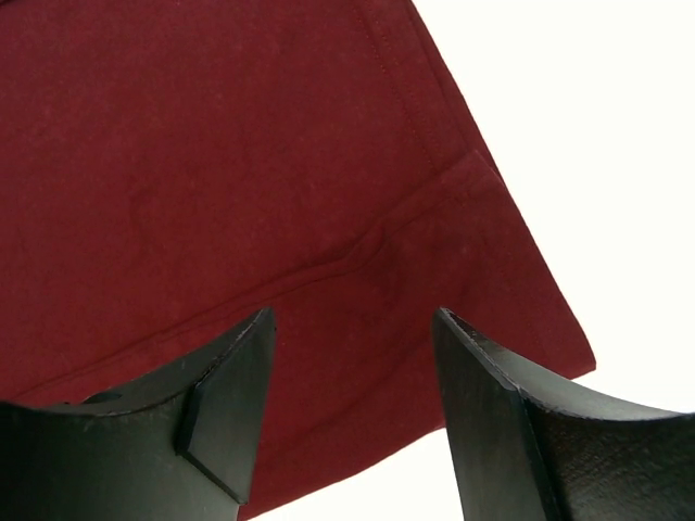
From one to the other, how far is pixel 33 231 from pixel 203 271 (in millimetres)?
97

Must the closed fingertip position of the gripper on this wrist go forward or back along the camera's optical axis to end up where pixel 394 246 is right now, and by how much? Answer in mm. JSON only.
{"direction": "forward", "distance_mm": 62}

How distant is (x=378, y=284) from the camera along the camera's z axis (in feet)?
0.706

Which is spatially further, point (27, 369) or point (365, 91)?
point (27, 369)

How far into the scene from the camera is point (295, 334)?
8.77 inches

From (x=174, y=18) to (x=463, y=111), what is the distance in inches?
5.81

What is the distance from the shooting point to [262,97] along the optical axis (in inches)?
8.21

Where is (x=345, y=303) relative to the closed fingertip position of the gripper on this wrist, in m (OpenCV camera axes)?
(-0.004, 0.000, 0.069)

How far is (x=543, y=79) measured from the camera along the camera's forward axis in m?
0.195

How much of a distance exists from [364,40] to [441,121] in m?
0.052

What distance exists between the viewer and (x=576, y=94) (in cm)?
19.4

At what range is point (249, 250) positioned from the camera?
220mm

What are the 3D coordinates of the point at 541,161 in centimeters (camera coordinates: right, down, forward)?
(8.7, -5.0, 20.0)

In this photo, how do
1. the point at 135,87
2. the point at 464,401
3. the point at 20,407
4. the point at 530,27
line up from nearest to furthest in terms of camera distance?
the point at 20,407
the point at 464,401
the point at 530,27
the point at 135,87

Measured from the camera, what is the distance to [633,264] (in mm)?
202

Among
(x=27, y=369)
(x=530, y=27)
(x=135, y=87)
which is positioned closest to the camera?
(x=530, y=27)

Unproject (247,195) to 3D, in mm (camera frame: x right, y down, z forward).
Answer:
(-55, -36, 216)

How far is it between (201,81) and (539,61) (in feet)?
0.529

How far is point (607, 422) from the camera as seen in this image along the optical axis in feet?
0.150

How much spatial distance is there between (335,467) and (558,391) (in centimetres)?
18.2

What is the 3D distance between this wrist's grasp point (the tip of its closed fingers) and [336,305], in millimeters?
70

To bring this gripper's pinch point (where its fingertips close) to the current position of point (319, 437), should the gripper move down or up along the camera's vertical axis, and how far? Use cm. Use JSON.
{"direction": "down", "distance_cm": 7.3}

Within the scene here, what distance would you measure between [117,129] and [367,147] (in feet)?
0.421

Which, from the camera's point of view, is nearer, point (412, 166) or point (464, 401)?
point (464, 401)

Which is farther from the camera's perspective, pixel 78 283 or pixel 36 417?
pixel 78 283

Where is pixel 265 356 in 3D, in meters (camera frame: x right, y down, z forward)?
(-0.028, 0.028, 0.134)

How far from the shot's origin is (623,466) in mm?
48
